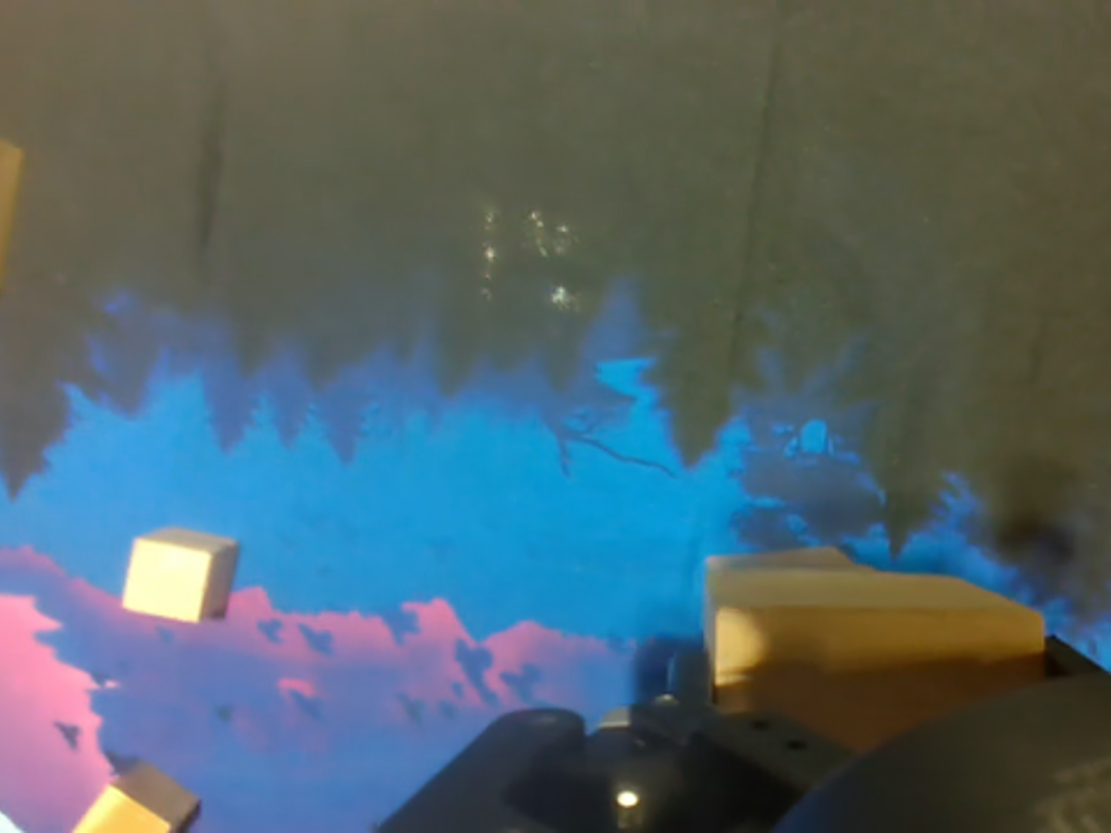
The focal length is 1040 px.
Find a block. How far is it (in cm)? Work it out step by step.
Position in the image: (181, 563)
Endpoints: (171, 619), (189, 530)
Size in pixels = √((189 − 171)² + (619 − 530)²) = 91 px
True size ≈ 3.5 cm
Depth = focal length × true size / size in pixels = 1040 × 3.5 / 91 = 40.0 cm
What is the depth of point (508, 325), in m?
0.448
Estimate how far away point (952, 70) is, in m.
0.456
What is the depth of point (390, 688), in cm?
44.9
